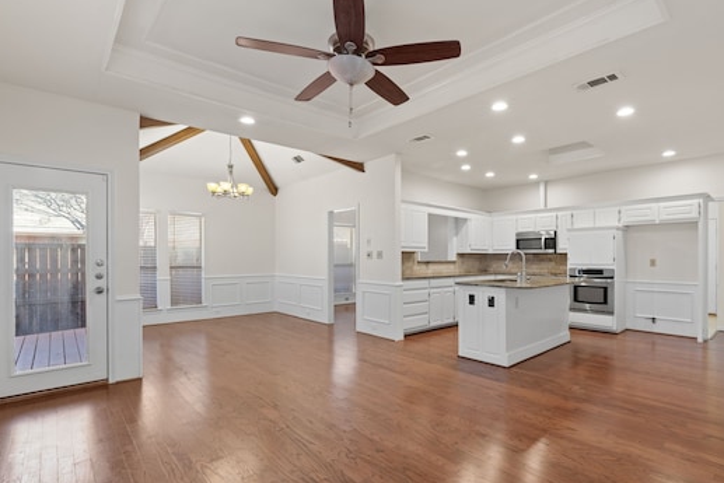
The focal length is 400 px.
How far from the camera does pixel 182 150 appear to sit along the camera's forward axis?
7.27 metres

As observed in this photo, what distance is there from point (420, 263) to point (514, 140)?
291 centimetres

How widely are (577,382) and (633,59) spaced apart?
9.48 ft

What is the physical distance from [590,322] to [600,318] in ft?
0.58

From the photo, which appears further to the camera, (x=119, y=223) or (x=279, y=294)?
(x=279, y=294)

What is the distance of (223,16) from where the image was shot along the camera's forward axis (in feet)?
10.3

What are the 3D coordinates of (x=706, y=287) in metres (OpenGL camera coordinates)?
(5.05, -0.68, -5.39)

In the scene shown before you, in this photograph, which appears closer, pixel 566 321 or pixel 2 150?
pixel 2 150

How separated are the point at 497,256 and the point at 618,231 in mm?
2647

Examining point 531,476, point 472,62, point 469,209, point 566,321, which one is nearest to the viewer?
point 531,476

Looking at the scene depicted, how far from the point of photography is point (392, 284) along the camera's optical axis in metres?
5.99

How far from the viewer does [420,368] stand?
4327 mm

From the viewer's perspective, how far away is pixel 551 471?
7.14ft

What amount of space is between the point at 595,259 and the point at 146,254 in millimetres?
7970

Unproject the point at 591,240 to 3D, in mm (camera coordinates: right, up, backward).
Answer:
(3835, 18, -6305)

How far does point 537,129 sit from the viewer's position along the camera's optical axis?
4.71 metres

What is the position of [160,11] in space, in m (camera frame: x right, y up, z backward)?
(-1.45, 1.67, -3.10)

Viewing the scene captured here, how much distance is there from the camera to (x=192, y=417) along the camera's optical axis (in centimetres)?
316

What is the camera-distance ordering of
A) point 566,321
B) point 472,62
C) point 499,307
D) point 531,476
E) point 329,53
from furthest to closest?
point 566,321 → point 499,307 → point 472,62 → point 329,53 → point 531,476

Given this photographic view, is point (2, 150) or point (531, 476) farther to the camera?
point (2, 150)

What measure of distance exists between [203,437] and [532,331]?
370 centimetres

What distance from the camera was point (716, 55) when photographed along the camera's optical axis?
9.52ft

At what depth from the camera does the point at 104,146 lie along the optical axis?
4192 mm
